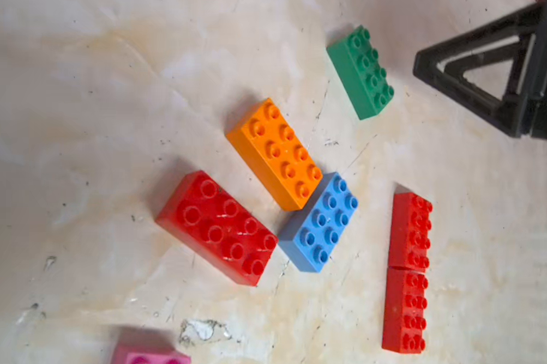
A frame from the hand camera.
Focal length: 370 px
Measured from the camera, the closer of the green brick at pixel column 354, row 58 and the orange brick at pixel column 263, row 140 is the orange brick.
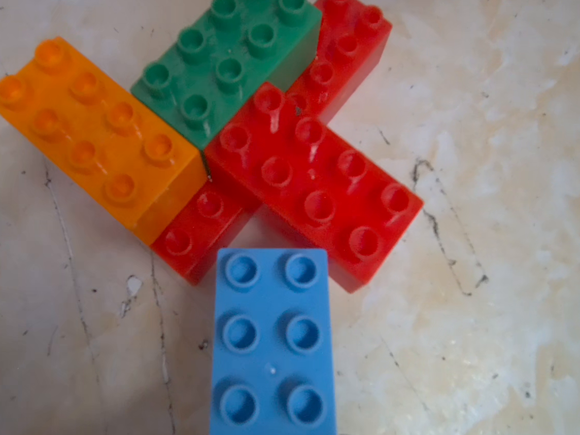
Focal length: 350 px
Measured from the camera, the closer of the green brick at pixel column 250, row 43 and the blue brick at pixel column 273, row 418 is the blue brick.
